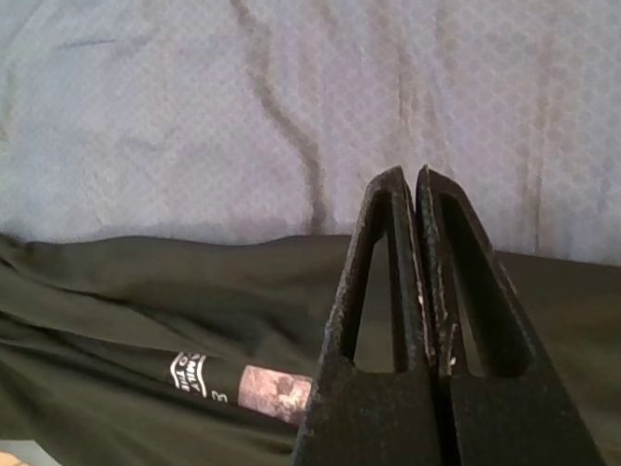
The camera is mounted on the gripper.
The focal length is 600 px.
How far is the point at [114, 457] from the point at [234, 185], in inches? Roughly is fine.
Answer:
Around 9 inches, point to point.
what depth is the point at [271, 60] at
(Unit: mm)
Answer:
Roughly 350 millimeters from the viewpoint.
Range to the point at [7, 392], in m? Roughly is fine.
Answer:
0.52 meters, roughly.
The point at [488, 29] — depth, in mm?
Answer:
Approximately 272 millimeters.
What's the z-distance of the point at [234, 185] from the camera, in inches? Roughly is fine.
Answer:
That's 15 inches.
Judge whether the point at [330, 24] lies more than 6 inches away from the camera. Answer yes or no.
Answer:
Yes.
